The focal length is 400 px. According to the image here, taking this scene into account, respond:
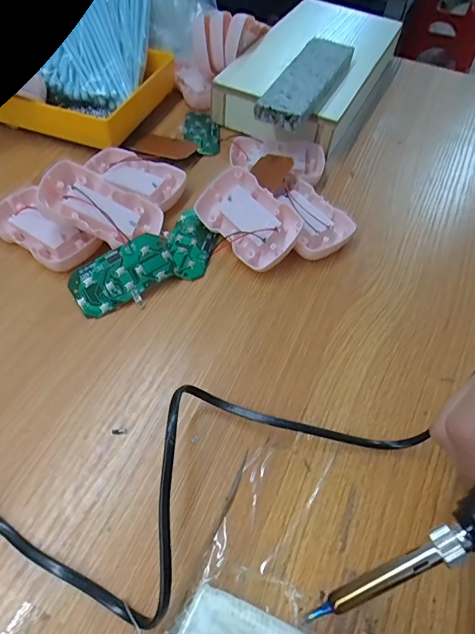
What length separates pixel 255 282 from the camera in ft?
1.012

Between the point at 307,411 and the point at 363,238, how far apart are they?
0.535ft

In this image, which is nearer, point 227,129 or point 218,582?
point 218,582

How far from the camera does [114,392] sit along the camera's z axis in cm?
25.2

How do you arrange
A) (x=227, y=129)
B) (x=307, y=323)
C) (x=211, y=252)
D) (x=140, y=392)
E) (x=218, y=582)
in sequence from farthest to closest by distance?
(x=227, y=129), (x=211, y=252), (x=307, y=323), (x=140, y=392), (x=218, y=582)

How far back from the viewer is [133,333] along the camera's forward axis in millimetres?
278

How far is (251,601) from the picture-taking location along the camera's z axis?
0.627 feet

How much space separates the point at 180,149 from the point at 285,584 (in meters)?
0.366

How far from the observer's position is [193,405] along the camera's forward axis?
0.250 metres

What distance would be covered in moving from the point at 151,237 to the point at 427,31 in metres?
2.069

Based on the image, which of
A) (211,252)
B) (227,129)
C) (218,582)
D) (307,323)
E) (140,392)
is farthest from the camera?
(227,129)

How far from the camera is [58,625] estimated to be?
18.5cm

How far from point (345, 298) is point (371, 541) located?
0.162m

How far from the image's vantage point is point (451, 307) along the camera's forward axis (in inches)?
11.77

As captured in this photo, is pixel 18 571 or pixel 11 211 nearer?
pixel 18 571

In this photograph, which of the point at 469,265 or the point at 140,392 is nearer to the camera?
the point at 140,392

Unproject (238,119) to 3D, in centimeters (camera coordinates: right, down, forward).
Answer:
(0.1, -20.2, 40.8)

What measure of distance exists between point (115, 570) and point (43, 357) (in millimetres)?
136

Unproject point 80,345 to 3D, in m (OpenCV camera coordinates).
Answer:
(-0.106, 0.019, 0.269)

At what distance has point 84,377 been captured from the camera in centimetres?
25.6

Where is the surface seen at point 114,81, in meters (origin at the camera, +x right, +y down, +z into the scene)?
(-0.121, -0.231, 0.393)

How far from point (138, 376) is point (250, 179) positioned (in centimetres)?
17.9

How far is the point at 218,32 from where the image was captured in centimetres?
41.7
